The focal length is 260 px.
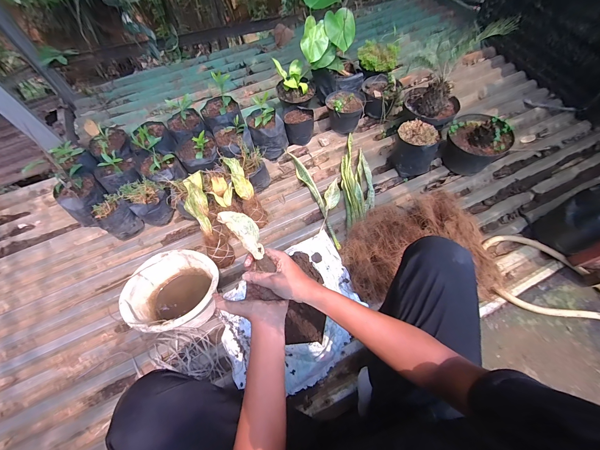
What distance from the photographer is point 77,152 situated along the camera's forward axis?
1014mm

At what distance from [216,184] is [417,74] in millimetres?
1170

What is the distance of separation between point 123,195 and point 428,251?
990 millimetres

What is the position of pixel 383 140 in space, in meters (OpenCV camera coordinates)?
(0.369, -0.375, 1.160)

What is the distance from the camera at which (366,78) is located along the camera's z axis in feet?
3.895

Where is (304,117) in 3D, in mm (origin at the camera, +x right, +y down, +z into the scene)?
(21, -461, 1119)

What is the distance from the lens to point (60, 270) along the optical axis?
0.938m

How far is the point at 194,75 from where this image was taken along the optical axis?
4.745 ft

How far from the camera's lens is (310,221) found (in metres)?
0.996

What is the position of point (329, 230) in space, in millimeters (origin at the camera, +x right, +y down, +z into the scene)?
(107, 21, 953)

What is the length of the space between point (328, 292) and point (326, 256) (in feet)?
1.258

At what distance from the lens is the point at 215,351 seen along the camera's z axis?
2.542ft

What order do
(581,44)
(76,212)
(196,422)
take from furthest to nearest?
(581,44) > (76,212) > (196,422)

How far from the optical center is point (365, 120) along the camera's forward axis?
1.219 metres

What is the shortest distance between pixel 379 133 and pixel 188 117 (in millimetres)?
826

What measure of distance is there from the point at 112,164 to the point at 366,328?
3.422 ft

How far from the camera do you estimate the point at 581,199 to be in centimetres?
72.3

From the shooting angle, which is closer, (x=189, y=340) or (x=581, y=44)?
(x=189, y=340)

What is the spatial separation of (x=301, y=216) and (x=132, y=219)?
617 mm

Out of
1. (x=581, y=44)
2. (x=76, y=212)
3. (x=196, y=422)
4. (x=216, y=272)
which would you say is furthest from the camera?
(x=581, y=44)

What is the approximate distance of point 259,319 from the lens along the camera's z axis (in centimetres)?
45.0

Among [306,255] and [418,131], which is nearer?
[306,255]

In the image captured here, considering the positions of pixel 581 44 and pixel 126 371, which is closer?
pixel 126 371
